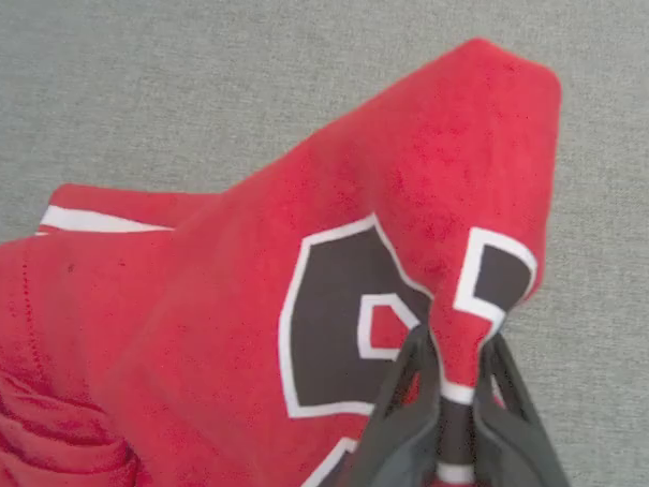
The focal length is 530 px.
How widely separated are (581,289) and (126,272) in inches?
6.59

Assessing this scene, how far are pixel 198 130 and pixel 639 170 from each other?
0.20 metres

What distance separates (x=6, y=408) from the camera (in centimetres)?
17.8

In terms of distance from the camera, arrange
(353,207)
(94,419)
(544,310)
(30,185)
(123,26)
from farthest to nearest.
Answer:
(123,26)
(30,185)
(544,310)
(94,419)
(353,207)

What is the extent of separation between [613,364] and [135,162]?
0.22 m

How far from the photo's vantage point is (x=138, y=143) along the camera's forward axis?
0.26 m

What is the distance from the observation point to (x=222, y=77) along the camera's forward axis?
276mm

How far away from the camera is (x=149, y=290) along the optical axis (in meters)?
0.17

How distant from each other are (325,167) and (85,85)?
0.20m

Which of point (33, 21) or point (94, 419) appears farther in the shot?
point (33, 21)

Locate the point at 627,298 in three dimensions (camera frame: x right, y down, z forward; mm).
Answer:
(125, 22, 201)

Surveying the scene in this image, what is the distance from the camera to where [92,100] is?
27.8 centimetres

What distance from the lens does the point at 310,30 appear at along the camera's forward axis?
11.26 inches

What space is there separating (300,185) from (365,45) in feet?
0.56

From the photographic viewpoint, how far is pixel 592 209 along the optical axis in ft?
0.72

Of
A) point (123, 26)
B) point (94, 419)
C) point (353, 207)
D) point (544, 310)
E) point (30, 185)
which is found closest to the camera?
point (353, 207)

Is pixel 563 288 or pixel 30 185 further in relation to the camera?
pixel 30 185

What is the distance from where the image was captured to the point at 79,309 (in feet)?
0.57

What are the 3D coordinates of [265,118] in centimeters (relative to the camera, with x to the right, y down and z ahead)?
(-2.5, -5.7, 26.1)

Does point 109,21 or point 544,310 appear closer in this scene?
point 544,310

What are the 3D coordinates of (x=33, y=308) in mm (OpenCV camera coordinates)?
(-88, 21, 184)

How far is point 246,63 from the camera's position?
0.28 meters

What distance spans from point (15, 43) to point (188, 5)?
0.09 metres
